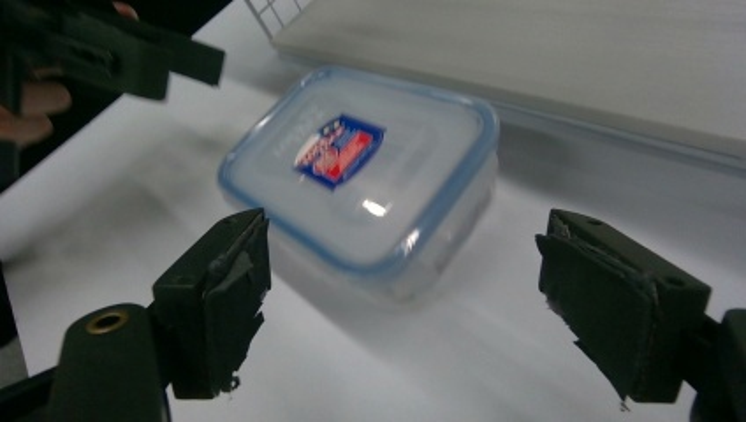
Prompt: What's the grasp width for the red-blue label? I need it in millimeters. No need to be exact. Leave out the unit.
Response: 33

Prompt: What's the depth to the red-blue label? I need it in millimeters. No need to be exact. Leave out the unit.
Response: 168

